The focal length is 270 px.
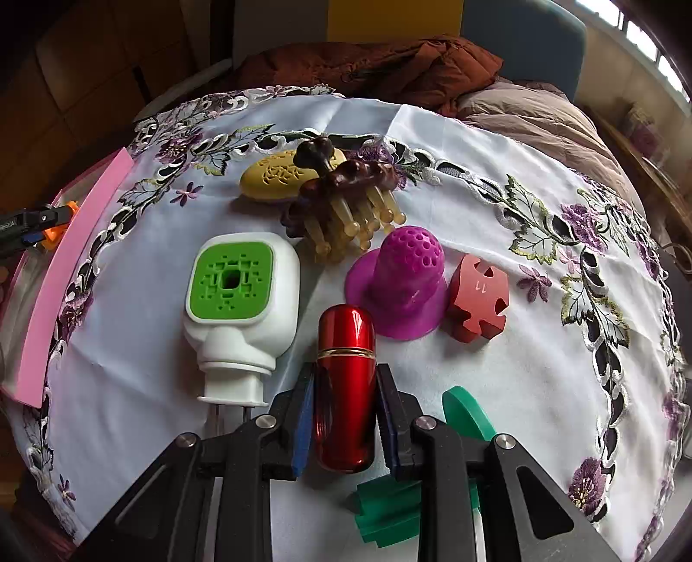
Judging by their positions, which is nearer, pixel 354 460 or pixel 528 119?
pixel 354 460

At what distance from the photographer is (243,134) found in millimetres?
217

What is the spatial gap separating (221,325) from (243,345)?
0.012 metres

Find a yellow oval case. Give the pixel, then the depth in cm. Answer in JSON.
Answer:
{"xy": [277, 177], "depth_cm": 15.1}

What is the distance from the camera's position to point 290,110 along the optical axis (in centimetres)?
24.0

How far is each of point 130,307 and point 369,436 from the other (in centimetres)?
16.7

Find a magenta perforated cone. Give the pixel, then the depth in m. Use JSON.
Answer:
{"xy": [402, 285], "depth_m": 0.114}

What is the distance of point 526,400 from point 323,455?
0.365 feet

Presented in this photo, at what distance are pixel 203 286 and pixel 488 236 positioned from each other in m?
0.174

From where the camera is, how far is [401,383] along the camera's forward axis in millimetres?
123

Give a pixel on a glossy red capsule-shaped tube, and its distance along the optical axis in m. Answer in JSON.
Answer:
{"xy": [346, 381], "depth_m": 0.103}

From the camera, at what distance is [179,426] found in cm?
10.7

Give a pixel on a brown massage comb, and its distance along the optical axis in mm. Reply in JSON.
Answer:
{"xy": [346, 194], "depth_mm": 109}

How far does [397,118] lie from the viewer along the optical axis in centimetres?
21.7

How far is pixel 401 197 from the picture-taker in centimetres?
17.4

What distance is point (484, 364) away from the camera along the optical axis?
126mm

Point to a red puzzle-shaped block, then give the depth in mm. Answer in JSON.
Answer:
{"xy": [478, 298], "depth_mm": 128}

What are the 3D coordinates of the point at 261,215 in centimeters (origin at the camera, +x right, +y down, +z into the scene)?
(-5.5, -5.8, 16.5)

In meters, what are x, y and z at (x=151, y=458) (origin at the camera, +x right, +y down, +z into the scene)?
(-0.105, 0.085, 0.097)

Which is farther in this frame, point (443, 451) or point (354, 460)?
point (354, 460)

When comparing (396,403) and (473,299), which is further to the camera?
(473,299)

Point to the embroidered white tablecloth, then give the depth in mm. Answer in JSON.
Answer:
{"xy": [540, 354], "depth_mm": 126}

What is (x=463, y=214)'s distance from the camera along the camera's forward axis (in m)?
0.170
